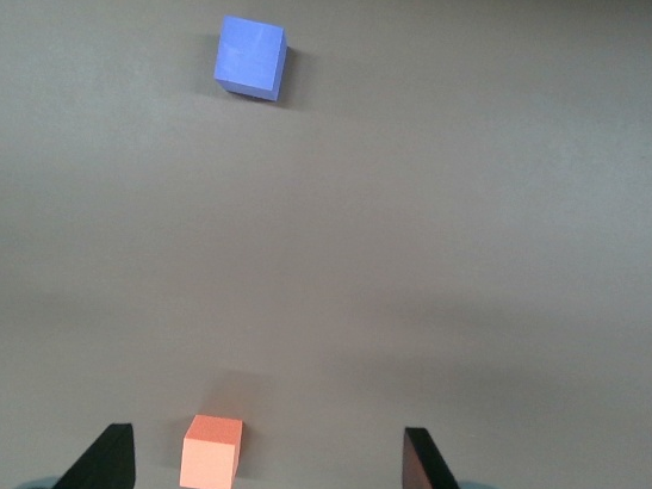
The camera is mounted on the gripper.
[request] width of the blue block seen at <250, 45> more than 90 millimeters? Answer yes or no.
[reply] No.
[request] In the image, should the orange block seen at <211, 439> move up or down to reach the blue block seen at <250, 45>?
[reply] up
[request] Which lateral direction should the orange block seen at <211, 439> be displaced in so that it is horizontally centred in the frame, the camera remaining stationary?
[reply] right
